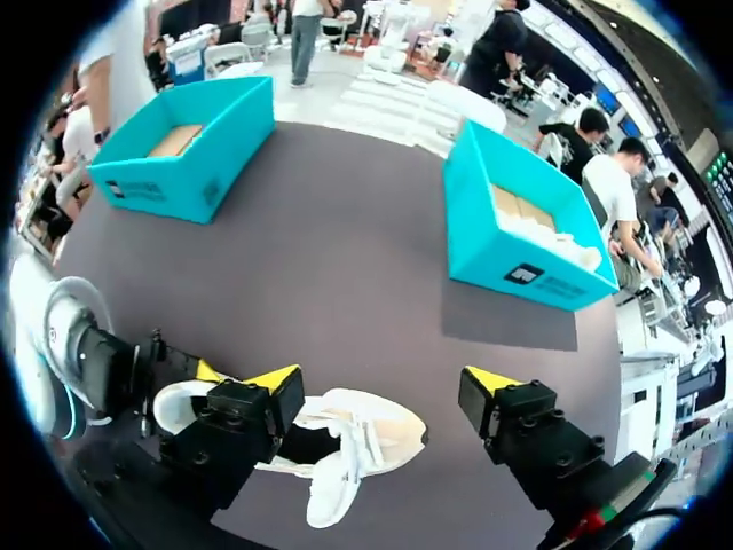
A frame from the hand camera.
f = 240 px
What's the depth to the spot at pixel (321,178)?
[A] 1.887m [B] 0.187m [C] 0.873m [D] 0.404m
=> [D] 0.404m
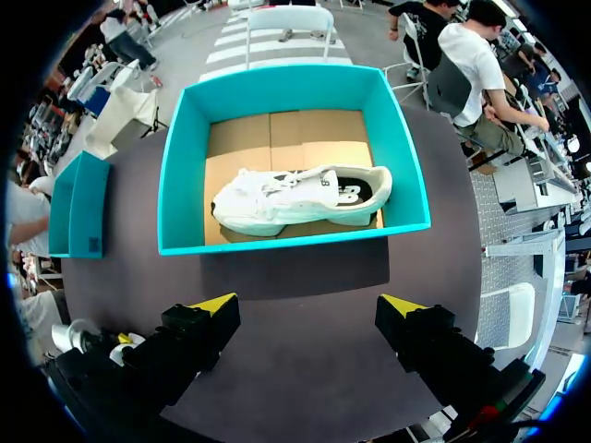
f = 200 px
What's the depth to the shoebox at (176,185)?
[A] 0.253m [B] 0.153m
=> [A] 0.253m
